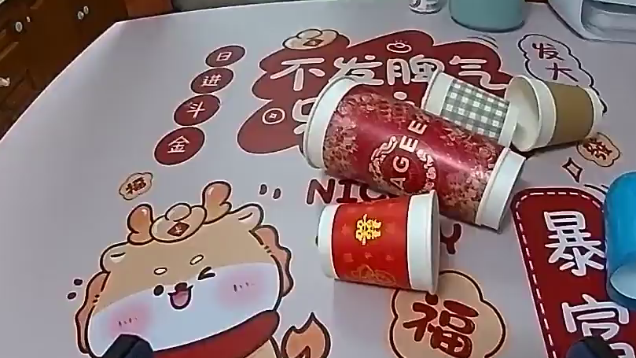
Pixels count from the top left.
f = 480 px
### From the camera's view, would pushing the brown cup at x=564, y=119 on its right side make it slide toward the small red paper cup at x=379, y=241?
[A] yes
[B] no
A

### If the image is given a quarter turn counterclockwise, would the tall red patterned cup at x=414, y=158 end up below or above the brown cup at x=564, y=119?
[A] above
[B] below
B

